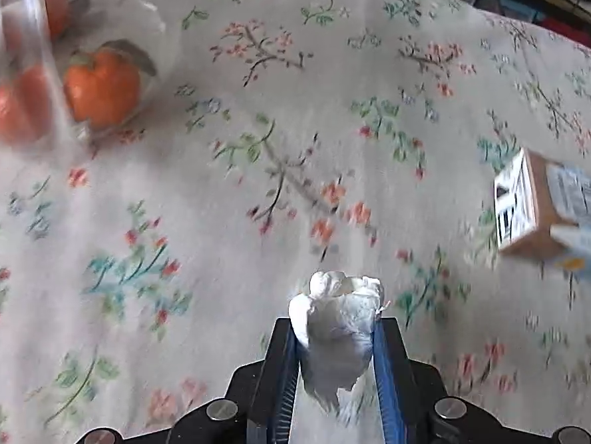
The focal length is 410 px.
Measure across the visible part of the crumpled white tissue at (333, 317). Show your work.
Physical size ≈ 4.3 cm
Opposite edges: (317, 400), (342, 273)
Size in pixels = √((342 − 317)² + (400 − 273)²) = 129 px
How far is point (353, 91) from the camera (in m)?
0.216
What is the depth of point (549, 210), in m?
0.176
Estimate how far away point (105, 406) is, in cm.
12.7
